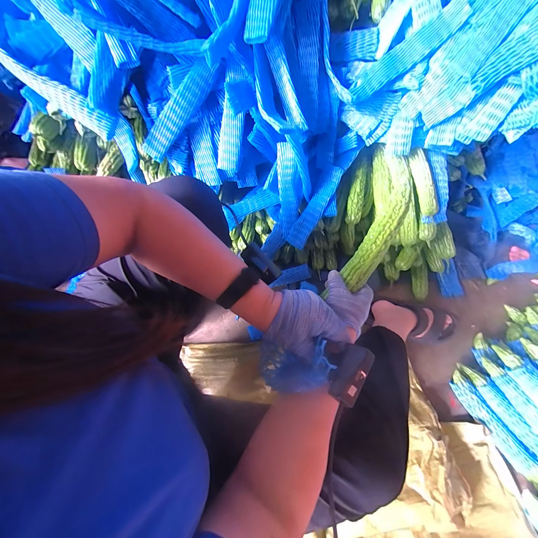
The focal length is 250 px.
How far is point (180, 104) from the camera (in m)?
0.518
